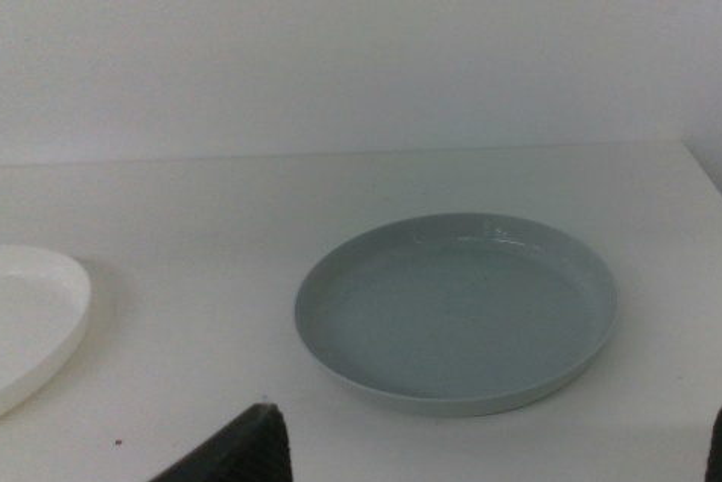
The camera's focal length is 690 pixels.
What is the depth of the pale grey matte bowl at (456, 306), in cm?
38.7
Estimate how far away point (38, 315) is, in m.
0.418
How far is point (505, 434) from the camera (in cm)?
32.9
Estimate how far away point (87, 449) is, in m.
0.329
